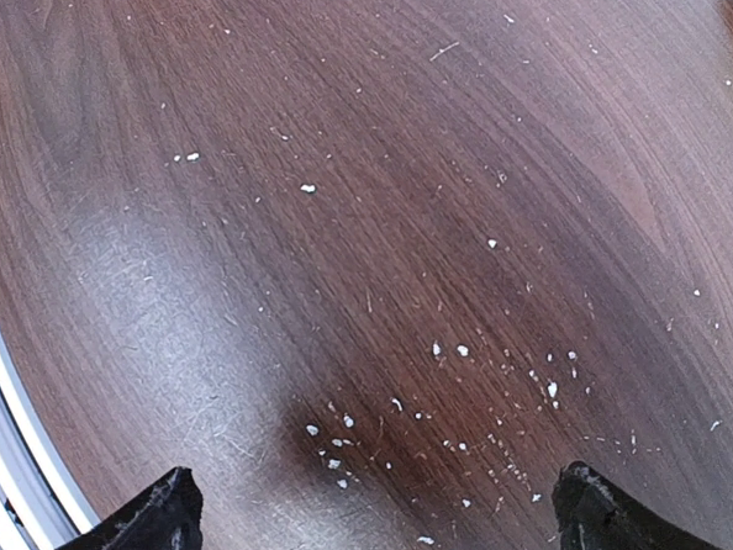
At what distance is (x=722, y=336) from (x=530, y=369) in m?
0.112

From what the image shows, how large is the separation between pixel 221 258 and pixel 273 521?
0.100 meters

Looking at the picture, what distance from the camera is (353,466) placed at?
0.140 m

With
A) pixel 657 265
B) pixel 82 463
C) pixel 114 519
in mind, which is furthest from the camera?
pixel 657 265

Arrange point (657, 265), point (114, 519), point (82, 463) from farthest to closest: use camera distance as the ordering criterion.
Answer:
1. point (657, 265)
2. point (82, 463)
3. point (114, 519)

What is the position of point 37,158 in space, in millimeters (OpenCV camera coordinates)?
(-159, -56, 153)

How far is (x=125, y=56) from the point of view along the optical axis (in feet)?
0.532

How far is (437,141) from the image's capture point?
15.9 centimetres

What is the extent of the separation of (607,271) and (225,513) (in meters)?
0.179

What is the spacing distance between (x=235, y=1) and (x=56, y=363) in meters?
0.185

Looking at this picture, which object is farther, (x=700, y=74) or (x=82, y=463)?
(x=700, y=74)

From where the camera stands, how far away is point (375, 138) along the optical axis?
0.158 metres

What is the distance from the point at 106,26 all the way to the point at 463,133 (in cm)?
19.2

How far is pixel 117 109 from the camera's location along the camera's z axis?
158 millimetres

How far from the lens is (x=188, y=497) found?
0.088 metres

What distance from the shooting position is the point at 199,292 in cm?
14.7

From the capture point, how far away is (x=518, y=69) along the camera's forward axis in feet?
0.545

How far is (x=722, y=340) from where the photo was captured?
15.1 centimetres

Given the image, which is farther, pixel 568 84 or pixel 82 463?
pixel 568 84

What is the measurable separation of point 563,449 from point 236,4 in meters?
0.246

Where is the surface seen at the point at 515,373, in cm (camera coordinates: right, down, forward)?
(5.5, 3.7, 14.6)

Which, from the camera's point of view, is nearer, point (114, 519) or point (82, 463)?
point (114, 519)

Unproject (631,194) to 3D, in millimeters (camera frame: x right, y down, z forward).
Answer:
(118, -36, 159)
